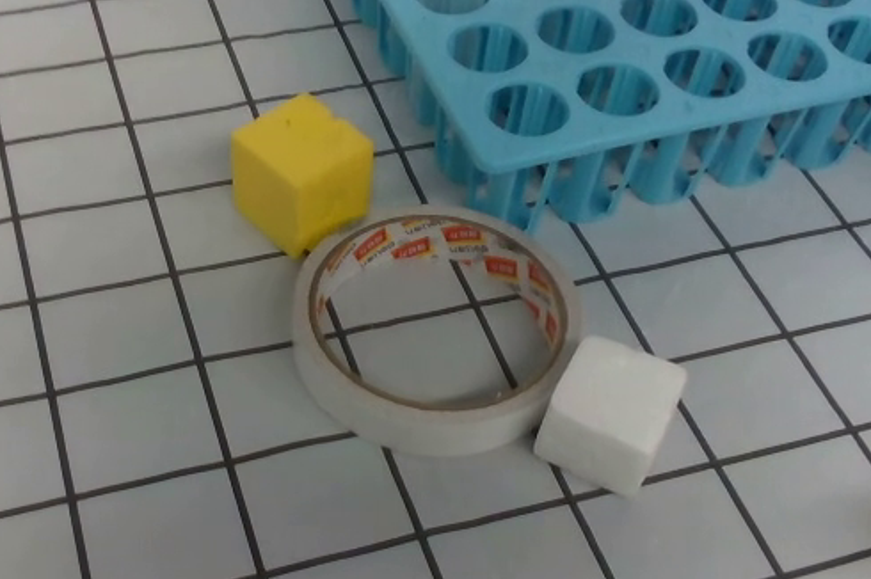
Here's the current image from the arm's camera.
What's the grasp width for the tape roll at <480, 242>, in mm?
94
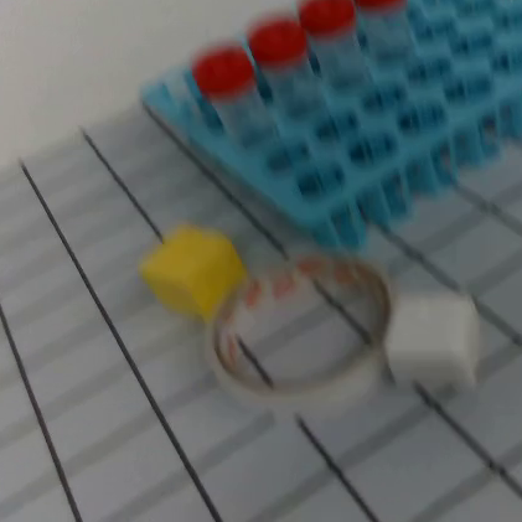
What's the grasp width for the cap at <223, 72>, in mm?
29
